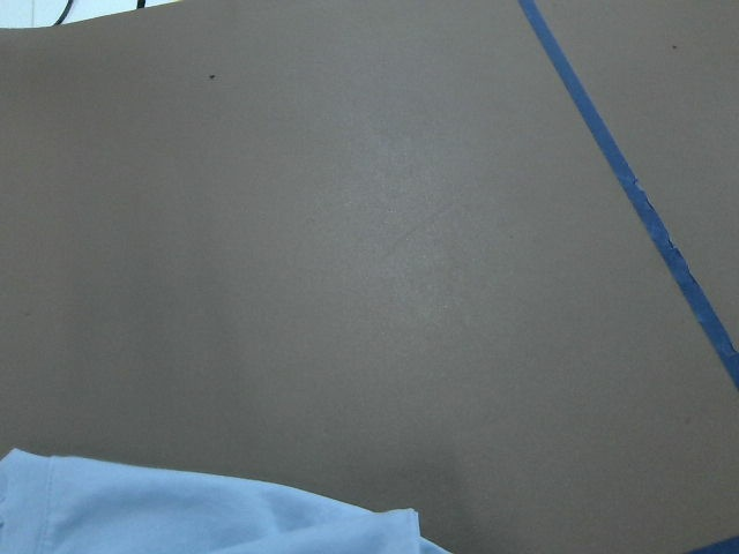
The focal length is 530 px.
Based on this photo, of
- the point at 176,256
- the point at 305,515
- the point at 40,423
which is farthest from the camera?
the point at 176,256

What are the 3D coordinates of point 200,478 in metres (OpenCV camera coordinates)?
(-0.074, 0.089, 0.233)

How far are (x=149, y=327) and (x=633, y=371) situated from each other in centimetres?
23.5

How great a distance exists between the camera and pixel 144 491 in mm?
231

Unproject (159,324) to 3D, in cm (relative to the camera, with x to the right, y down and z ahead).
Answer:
(-10.5, 2.5, 26.6)

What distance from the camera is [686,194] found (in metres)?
0.294

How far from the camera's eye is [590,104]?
1.059 feet

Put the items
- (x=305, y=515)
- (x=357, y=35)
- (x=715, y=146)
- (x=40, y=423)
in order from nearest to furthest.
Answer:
(x=305, y=515)
(x=40, y=423)
(x=715, y=146)
(x=357, y=35)

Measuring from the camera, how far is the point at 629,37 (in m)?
0.348

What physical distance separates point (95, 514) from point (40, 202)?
6.85 inches

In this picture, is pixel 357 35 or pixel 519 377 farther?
pixel 357 35

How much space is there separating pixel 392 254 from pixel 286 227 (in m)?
0.059

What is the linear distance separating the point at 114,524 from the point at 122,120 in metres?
0.227

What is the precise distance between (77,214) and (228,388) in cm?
13.7

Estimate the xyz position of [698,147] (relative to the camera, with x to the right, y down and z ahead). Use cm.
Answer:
(18.9, -7.4, 30.7)

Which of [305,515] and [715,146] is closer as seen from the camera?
[305,515]

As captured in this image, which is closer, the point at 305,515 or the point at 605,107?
the point at 305,515

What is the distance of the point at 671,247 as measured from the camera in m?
0.279

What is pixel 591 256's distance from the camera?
0.911 feet

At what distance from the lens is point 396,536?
0.708 ft

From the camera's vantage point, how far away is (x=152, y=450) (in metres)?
0.240

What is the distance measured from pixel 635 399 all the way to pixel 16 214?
0.336m

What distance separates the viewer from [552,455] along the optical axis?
23.5cm
